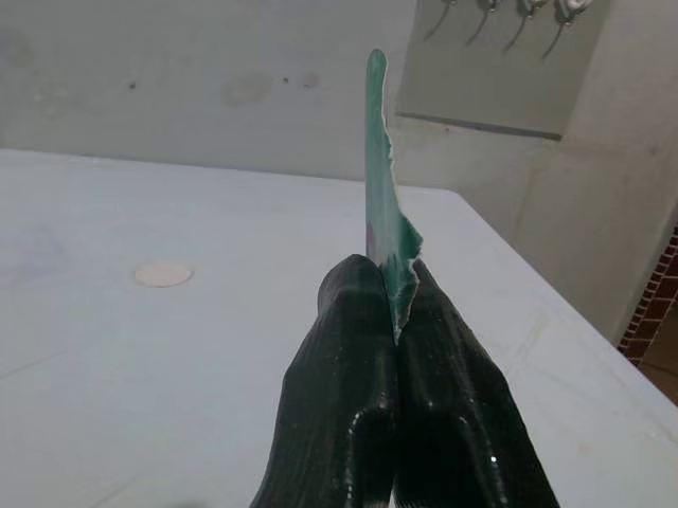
Depth estimate for the spot at pixel (581, 451), please.
1: 6.5in
2: 9.3in
3: 4.6in
4: 3.2in
=> 2
Depth estimate for the spot at pixel (638, 435), please.
1: 5.7in
2: 10.0in
=> 2
Depth estimate for the spot at pixel (346, 310), please.
1: 1.7in
2: 6.6in
3: 2.7in
4: 4.2in
=> 3
